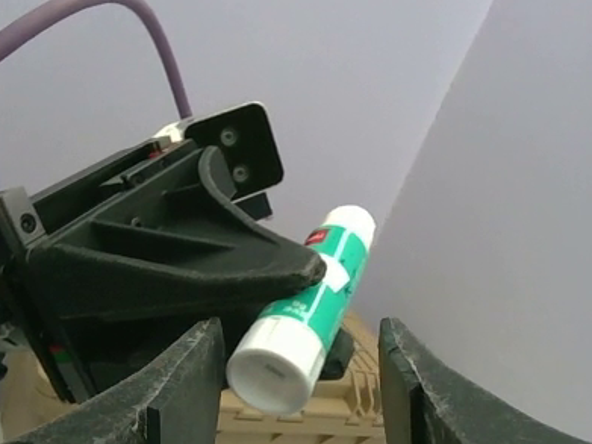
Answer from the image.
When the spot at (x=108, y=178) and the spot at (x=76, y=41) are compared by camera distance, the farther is the spot at (x=76, y=41).
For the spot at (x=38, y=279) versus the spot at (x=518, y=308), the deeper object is the spot at (x=518, y=308).
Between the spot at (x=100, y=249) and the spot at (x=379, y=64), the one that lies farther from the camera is the spot at (x=379, y=64).
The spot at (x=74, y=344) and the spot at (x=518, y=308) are 25.4in apart.
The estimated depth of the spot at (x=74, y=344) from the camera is 6.9in.
